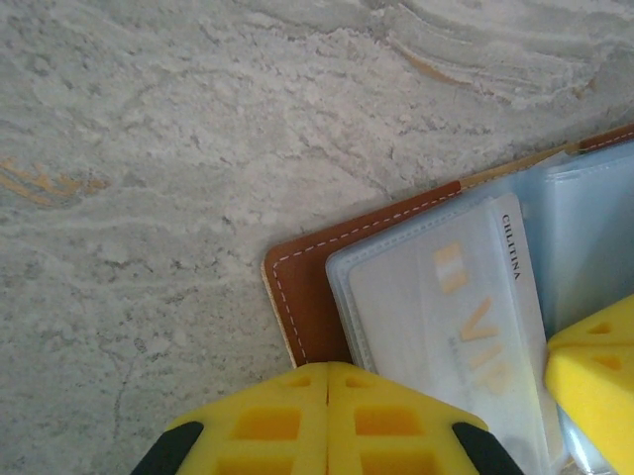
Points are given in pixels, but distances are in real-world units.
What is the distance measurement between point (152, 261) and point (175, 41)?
46mm

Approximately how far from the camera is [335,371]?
8.2 cm

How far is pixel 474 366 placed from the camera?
0.321 ft

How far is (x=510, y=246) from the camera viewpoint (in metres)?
0.10

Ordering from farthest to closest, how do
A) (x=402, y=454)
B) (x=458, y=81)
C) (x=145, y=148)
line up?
(x=458, y=81) → (x=145, y=148) → (x=402, y=454)

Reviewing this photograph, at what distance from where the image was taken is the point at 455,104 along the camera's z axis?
106 millimetres

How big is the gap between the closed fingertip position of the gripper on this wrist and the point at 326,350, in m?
0.008

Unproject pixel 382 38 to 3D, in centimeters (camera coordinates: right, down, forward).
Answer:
(1.5, -5.0, 9.6)

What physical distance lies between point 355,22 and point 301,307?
0.07 meters

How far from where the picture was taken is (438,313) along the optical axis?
0.09 m

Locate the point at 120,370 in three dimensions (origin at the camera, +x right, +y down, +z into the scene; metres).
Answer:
(-0.042, 0.027, 0.080)

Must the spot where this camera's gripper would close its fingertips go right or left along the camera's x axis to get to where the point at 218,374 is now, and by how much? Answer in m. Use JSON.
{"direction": "left", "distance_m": 0.025}

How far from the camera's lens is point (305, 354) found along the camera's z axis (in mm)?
92

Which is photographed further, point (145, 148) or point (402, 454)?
point (145, 148)

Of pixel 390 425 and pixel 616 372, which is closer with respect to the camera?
pixel 390 425

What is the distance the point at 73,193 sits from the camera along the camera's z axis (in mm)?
74

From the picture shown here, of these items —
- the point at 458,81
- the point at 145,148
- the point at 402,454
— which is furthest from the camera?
the point at 458,81

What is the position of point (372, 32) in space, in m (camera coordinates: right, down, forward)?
(0.013, -0.051, 0.095)

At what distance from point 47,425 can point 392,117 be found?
0.10 m

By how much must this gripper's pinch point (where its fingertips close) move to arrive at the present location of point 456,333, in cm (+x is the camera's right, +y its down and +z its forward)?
(3.1, -1.2, 0.2)

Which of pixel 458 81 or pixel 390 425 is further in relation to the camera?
pixel 458 81

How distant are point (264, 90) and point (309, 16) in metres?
0.02

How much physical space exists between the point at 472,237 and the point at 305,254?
0.04m

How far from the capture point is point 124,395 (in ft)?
0.26

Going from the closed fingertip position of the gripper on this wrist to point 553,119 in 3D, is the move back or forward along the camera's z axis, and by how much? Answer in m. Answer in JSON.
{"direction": "forward", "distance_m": 0.027}

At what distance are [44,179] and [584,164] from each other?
0.13 meters

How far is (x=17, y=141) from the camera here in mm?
71
